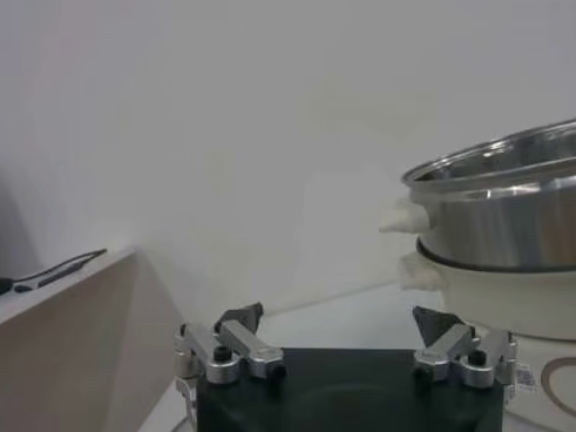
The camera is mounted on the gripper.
Operator: Estimate the distance between the camera and pixel (357, 46). [cm] Roughly is fine.
Robot: approx. 67 cm
Operator: What's the range from the camera to pixel (164, 344)? [cm] Roughly is fine.
Robot: approx. 81 cm
Operator: Give me the range from the camera to pixel (102, 117). [cm] Roughly is fine.
Robot: approx. 75 cm
